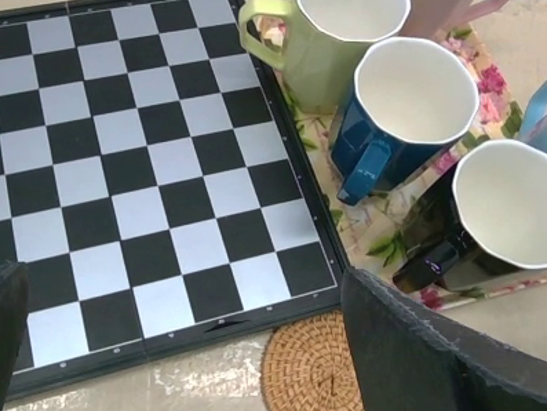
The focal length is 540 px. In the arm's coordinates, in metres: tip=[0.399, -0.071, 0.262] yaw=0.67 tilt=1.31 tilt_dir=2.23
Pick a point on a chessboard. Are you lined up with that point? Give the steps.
Chessboard: at (152, 189)
Going straight down, the gripper lands at: (172, 389)
Gap right in the picture ≈ -0.020 m
Gap up in the picture ≈ 0.139 m
Picture right, in the arm's axes = (cos(yaw), sin(yaw)) = (cos(0.67), sin(0.67)) = (0.784, 0.621)
Picture up, in the arm's axes = (-sin(yaw), cos(yaw)) = (-0.621, 0.784)
Move = gap right × picture right + gap up × picture up = -0.020 × (0.784, 0.621) + 0.139 × (-0.621, 0.784) = (-0.102, 0.097) m
Goal = tip + move = (0.399, -0.071) + (-0.102, 0.097) = (0.297, 0.026) m
Length of the move = √((-0.102)² + 0.097²) = 0.141 m
Lined up (within 0.02 m)? 0.141 ≥ 0.02, so no
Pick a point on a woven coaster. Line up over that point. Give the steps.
Woven coaster: at (307, 373)
Going straight down, the gripper lands at: (172, 389)
Gap right in the picture ≈ 0.094 m
Gap up in the picture ≈ 0.012 m
Picture right, in the arm's axes = (cos(yaw), sin(yaw)) = (cos(0.67), sin(0.67)) = (0.784, 0.621)
Picture up, in the arm's axes = (-sin(yaw), cos(yaw)) = (-0.621, 0.784)
Move = gap right × picture right + gap up × picture up = 0.094 × (0.784, 0.621) + 0.012 × (-0.621, 0.784) = (0.066, 0.068) m
Goal = tip + move = (0.399, -0.071) + (0.066, 0.068) = (0.465, -0.003) m
Length of the move = √(0.066² + 0.068²) = 0.095 m
Lined up to begin with (within 0.02 m)? 0.095 ≥ 0.02, so no
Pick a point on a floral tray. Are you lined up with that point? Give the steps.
Floral tray: at (368, 224)
Going straight down, the gripper lands at: (172, 389)
Gap right in the picture ≈ 0.153 m
Gap up in the picture ≈ 0.127 m
Picture right, in the arm's axes = (cos(yaw), sin(yaw)) = (cos(0.67), sin(0.67)) = (0.784, 0.621)
Picture up, in the arm's axes = (-sin(yaw), cos(yaw)) = (-0.621, 0.784)
Move = gap right × picture right + gap up × picture up = 0.153 × (0.784, 0.621) + 0.127 × (-0.621, 0.784) = (0.041, 0.195) m
Goal = tip + move = (0.399, -0.071) + (0.041, 0.195) = (0.440, 0.124) m
Length of the move = √(0.041² + 0.195²) = 0.199 m
Lined up (within 0.02 m)? 0.199 ≥ 0.02, so no
